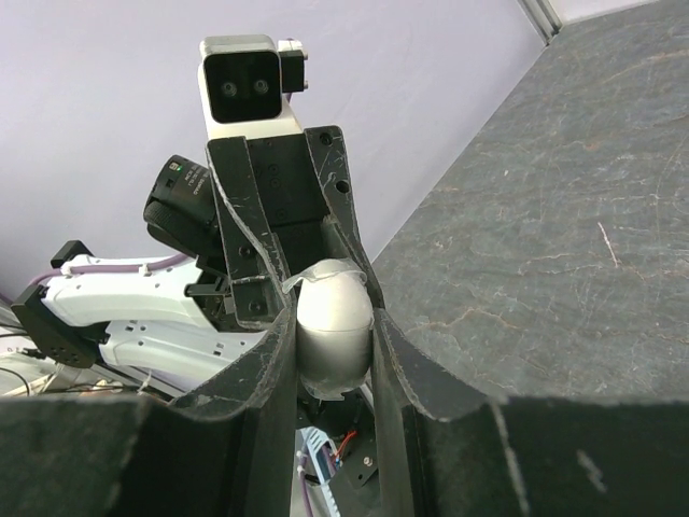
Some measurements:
Prompt: How much distance lies between the surface at (x=412, y=371) and the surface at (x=326, y=350), point to point? In centimeters, please. Format: JSON
Response: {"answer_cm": 4.0}

Prompt: how far the surface at (x=20, y=203) from the surface at (x=269, y=236)
In centimeters, please. Format: JSON
Response: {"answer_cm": 65.4}

Prompt: Estimate the camera's range to the surface at (x=326, y=350). In centimeters, please. Format: JSON
Response: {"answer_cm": 12.4}

Prompt: which one is more distant the surface at (x=412, y=371) or the surface at (x=171, y=451)
Format: JSON
Response: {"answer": "surface at (x=412, y=371)"}

Prompt: How far are the surface at (x=533, y=433) and the surface at (x=320, y=318) from each other? In centimeters, please. Format: JSON
Response: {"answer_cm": 9.5}

Prompt: How far into the scene is the surface at (x=320, y=318), counting from the camera? In centimeters, please. Format: JSON
Response: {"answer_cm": 12.4}

Prompt: Does the surface at (x=269, y=236) appear deeper in the image than the surface at (x=533, y=433)? Format: JSON
Response: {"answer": true}

